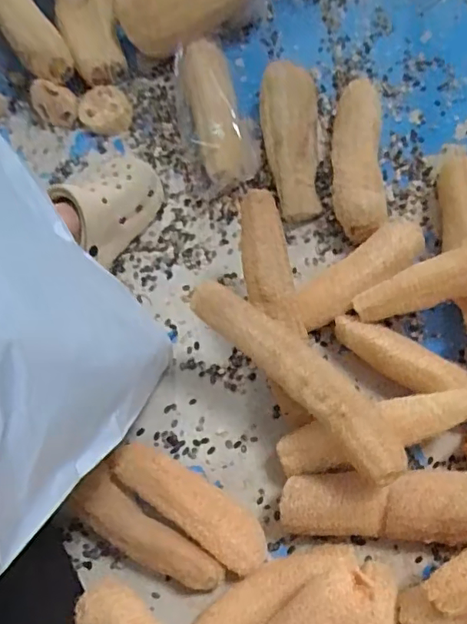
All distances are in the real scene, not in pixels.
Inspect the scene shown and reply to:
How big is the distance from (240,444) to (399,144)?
0.523 m

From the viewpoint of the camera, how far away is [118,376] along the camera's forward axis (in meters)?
0.472

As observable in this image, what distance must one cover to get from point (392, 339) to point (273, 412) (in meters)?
0.181

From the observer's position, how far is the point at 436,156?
0.859 meters

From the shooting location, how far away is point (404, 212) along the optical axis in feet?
2.622

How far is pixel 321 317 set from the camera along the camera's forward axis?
69.7 centimetres

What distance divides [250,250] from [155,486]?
299 millimetres

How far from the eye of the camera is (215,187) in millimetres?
851

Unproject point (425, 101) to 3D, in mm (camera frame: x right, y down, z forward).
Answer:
(316, -310, 905)

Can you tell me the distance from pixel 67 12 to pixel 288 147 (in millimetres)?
423

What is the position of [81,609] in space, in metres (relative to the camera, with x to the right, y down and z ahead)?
(-0.154, 0.307, 0.510)

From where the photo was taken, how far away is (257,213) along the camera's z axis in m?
0.679

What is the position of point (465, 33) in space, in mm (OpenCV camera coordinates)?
(395, -429, 954)

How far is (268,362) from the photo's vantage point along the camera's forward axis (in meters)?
0.601

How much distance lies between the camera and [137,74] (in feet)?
3.310

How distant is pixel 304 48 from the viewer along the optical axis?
99.8 cm

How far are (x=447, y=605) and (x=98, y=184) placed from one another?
0.701 meters
